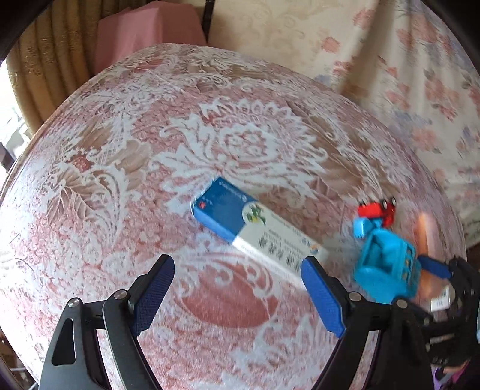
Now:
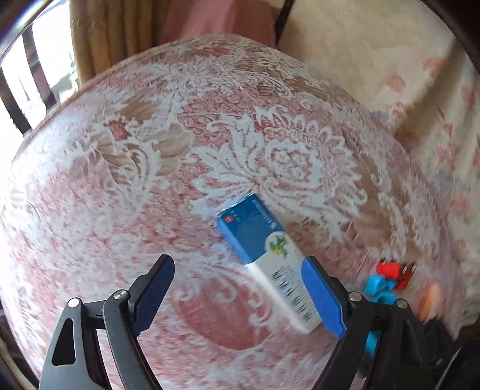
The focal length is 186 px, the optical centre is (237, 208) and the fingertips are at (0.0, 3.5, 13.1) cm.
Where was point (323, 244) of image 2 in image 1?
[297, 205]
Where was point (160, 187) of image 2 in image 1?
[133, 200]
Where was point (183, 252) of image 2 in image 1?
[171, 251]
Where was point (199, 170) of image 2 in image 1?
[164, 174]
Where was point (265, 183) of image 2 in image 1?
[227, 167]
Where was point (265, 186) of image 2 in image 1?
[227, 169]
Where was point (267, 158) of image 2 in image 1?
[222, 145]
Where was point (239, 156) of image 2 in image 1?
[196, 150]
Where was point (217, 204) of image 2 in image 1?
[189, 198]
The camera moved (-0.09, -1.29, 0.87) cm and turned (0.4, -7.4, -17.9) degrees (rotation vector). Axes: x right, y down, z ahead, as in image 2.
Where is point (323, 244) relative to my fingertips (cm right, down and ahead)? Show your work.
Same point in image 1: (297, 205)
Lens distortion: too large to triangulate
Depth by eye ≈ 15.2 cm
Right of the camera ≈ 7.7 cm
Down from the camera ≈ 3.2 cm
From the fingertips = (right, down, depth) − fingertips = (7.7, 3.2, 15.2) − (0.0, 3.5, 13.1) = (7.7, -0.3, 2.1) cm
Between the fingers? no
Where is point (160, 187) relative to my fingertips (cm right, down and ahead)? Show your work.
Same point in image 1: (133, 200)
Lens distortion: too large to triangulate
Depth by eye ≈ 14.4 cm
Right of the camera ≈ -6.4 cm
Down from the camera ≈ -1.7 cm
From the fingertips = (right, down, depth) − fingertips = (-6.4, -1.7, 14.4) − (0.0, 3.5, 13.1) = (-6.4, -5.2, 1.3) cm
Between the fingers? no
